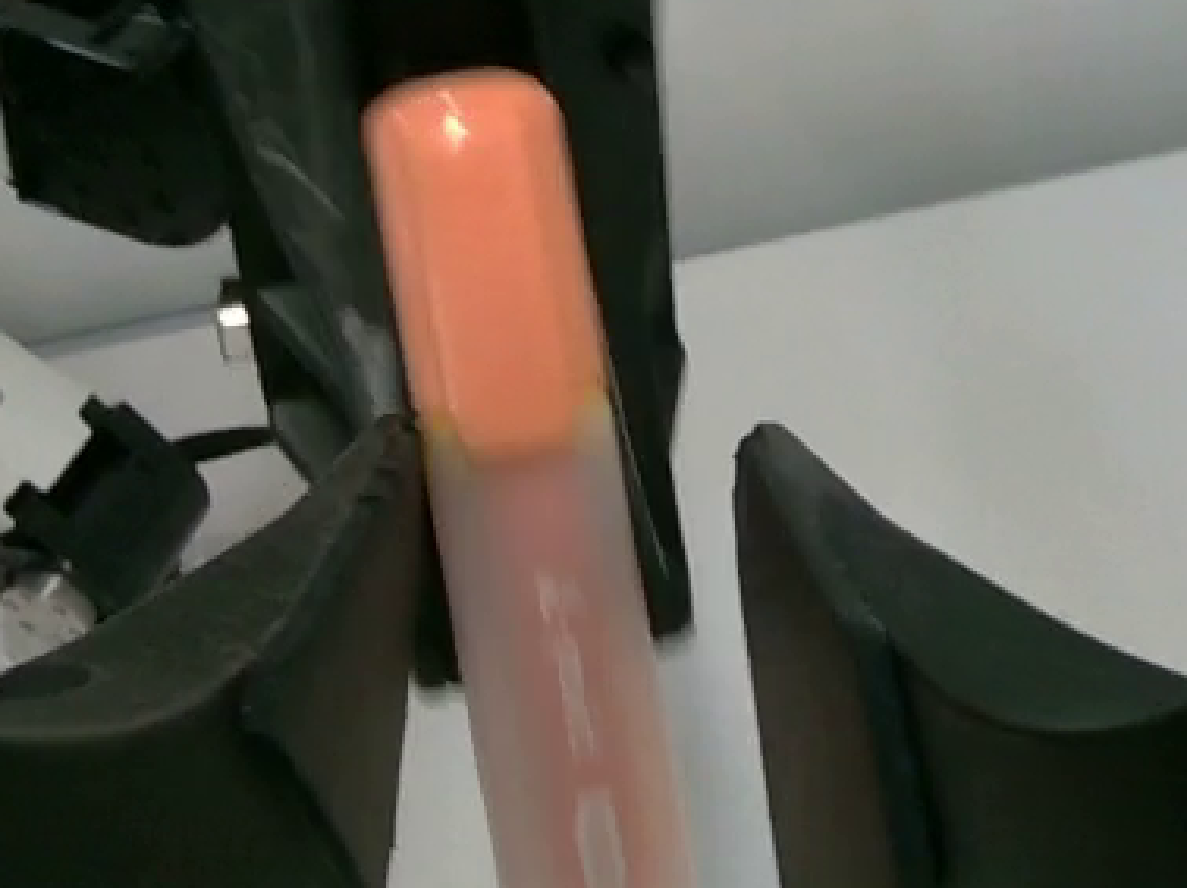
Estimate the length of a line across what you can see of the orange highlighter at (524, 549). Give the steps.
Actual span ≈ 2.2 cm
Endpoints: (444, 564), (629, 530)
Span in the image = √((629 − 444)² + (564 − 530)²) = 188 px
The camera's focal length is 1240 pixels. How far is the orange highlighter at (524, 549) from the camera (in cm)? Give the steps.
Distance = focal length × actual span ÷ span in the image = 1240 × 2.2 ÷ 188 = 14.5 cm
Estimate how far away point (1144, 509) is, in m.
0.55
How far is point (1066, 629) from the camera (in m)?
0.09
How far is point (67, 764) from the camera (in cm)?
4.6
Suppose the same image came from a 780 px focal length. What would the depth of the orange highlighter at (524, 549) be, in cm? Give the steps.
Distance = focal length × actual span ÷ span in the image = 780 × 2.2 ÷ 188 = 9.1 cm
